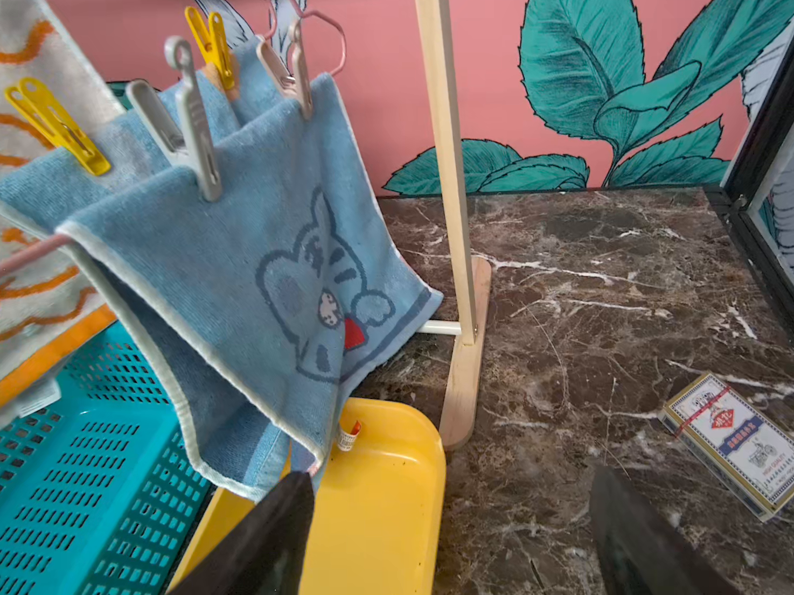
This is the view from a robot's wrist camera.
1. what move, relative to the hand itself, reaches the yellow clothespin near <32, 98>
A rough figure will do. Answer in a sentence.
To bring the fingertips to the yellow clothespin near <32, 98>, the gripper must move 24cm to the left, 8cm up and 16cm forward.
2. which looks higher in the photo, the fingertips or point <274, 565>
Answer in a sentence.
The fingertips are higher in the photo.
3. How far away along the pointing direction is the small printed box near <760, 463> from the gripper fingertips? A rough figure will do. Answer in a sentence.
Ignoring sideways offset, the small printed box is ahead of the fingertips along the gripper's axis by 12cm.
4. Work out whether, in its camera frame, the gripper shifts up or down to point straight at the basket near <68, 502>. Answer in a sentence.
To be aimed dead at the basket near <68, 502>, I should move in my camera view down.
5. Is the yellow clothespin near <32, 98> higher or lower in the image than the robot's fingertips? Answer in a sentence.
The yellow clothespin near <32, 98> is higher in the image.
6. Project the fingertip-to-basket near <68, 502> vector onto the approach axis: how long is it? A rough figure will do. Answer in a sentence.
The fingertips would come level with the basket near <68, 502> after a forward move of 14cm.
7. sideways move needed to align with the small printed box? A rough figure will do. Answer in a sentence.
With respect to the gripper tips, the lateral displacement of the small printed box is 23cm to the right.
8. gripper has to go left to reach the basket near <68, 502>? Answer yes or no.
yes
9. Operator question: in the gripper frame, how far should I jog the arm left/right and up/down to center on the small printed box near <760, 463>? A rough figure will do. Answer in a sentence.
Aligning the claw with the small printed box near <760, 463> in the end effector's frame takes 23cm to the right and 14cm down.
